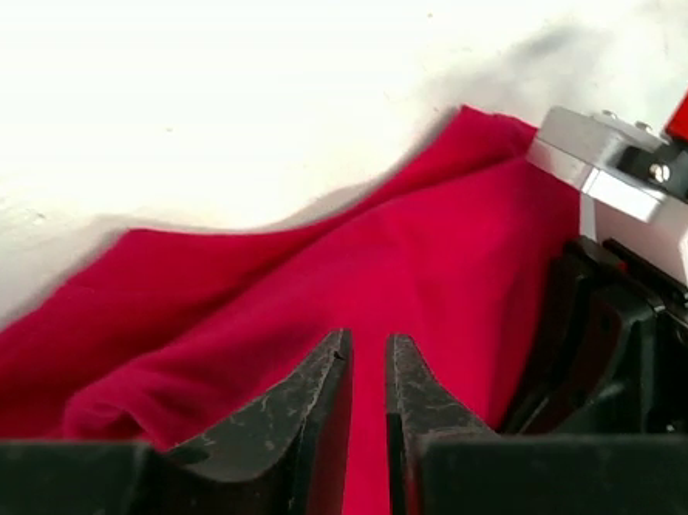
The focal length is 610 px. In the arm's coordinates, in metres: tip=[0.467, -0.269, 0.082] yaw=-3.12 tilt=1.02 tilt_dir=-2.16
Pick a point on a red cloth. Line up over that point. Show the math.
Red cloth: at (180, 325)
Going straight down, the gripper lands at: (284, 325)
Offset right in the image ≈ -0.025 m
Offset up in the image ≈ 0.001 m
Image right, in the arm's axes = (cos(yaw), sin(yaw)) = (cos(-3.12), sin(-3.12)) = (-1.000, -0.022)
Image up, in the arm's axes = (-sin(yaw), cos(yaw)) = (0.022, -1.000)
Move = offset right · image right + offset up · image up = -0.025 · (-1.000, -0.022) + 0.001 · (0.022, -1.000) = (0.025, 0.000) m
Target = tip + move = (0.467, -0.269) + (0.025, 0.000) = (0.492, -0.269) m
Length of the move = √(0.025² + 0.000²) = 0.025 m
Lined up before the move (within 0.02 m)? 0.025 ≥ 0.02, so no
